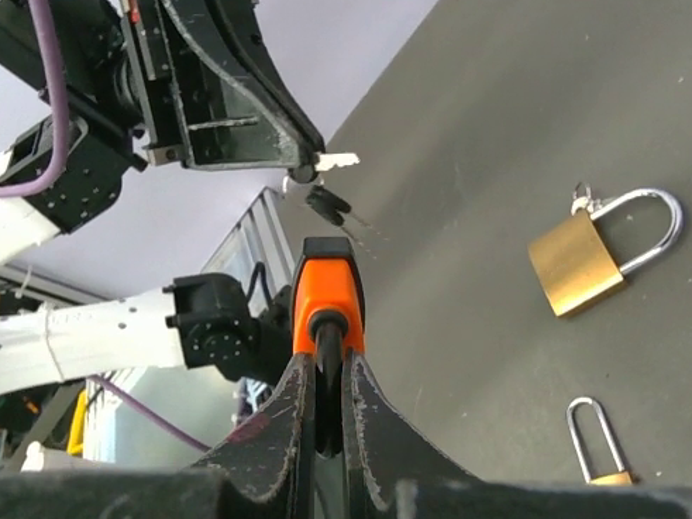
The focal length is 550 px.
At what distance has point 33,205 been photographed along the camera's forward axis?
37.7 centimetres

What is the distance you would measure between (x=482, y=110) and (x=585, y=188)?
0.159 meters

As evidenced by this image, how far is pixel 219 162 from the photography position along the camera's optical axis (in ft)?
0.996

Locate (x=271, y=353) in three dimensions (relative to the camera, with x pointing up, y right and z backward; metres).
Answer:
(-0.095, -0.075, -0.556)

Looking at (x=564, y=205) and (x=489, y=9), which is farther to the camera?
(x=489, y=9)

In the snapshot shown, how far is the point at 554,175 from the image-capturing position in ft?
1.456

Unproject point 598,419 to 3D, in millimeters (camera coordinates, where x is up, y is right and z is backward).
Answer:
(-102, 161, -344)

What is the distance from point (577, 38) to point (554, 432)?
1.091 ft

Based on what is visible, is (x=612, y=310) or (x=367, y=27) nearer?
(x=612, y=310)

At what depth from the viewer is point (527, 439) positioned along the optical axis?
0.374m

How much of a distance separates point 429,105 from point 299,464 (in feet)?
1.869

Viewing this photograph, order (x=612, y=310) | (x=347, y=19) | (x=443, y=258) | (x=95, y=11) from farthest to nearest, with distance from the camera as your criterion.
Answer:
(x=347, y=19), (x=443, y=258), (x=612, y=310), (x=95, y=11)

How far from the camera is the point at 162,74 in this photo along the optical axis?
0.293 m

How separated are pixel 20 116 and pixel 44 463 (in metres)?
0.406

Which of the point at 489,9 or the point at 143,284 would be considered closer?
the point at 489,9

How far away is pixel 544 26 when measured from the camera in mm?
518

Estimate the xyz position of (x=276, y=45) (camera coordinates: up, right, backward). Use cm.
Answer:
(26.5, -8.6, -69.9)

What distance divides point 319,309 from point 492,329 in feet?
1.036

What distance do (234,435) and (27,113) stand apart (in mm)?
707

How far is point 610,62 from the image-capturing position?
44.4 centimetres

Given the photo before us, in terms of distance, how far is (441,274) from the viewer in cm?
49.5

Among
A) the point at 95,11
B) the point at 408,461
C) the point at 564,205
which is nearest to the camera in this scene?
the point at 408,461

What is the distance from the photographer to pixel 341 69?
73.9cm
